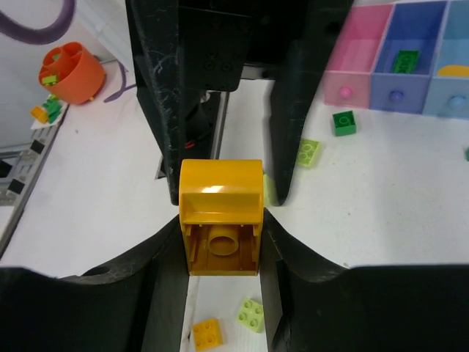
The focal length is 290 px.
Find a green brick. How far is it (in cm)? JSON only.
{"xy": [404, 61], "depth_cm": 48.0}
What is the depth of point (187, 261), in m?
0.121
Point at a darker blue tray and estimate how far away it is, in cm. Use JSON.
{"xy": [432, 22], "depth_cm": 47.0}
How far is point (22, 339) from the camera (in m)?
0.035
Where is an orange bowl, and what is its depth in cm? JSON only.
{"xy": [72, 72], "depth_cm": 71.1}
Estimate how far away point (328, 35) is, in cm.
12.4
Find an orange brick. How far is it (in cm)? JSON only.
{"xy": [220, 213], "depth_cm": 11.7}
